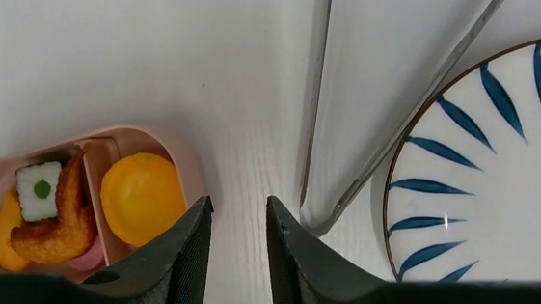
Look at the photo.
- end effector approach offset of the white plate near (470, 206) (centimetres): 4.1
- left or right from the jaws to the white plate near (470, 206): right
